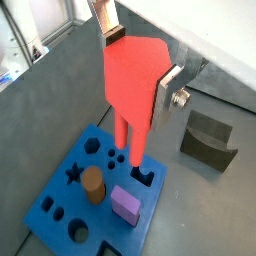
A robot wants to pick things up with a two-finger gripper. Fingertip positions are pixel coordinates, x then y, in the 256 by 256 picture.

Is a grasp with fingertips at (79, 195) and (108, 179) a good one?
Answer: Yes

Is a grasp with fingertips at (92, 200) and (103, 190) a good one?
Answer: No

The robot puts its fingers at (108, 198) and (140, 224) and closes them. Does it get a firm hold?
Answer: Yes

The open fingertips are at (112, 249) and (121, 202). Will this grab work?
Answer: No

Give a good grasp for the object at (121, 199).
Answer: [[121, 230], [130, 188]]

